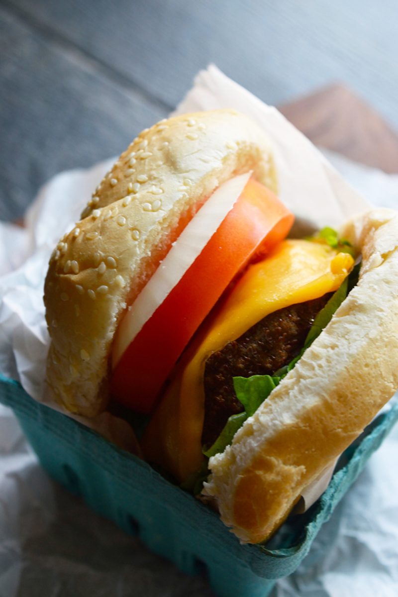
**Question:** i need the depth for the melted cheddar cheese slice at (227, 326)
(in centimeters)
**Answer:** The camera is 29.2 cm from the melted cheddar cheese slice at (227, 326).

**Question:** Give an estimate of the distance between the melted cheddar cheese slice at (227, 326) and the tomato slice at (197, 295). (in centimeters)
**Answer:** Straight line: 1.3 cm.

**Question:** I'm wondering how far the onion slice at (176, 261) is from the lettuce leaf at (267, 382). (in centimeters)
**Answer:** Somewhere around 4.6 cm.

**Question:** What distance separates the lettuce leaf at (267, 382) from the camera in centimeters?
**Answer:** Somewhere near 27.9 cm.

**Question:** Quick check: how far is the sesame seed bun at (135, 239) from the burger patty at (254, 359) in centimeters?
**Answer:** Just about 5.1 cm.

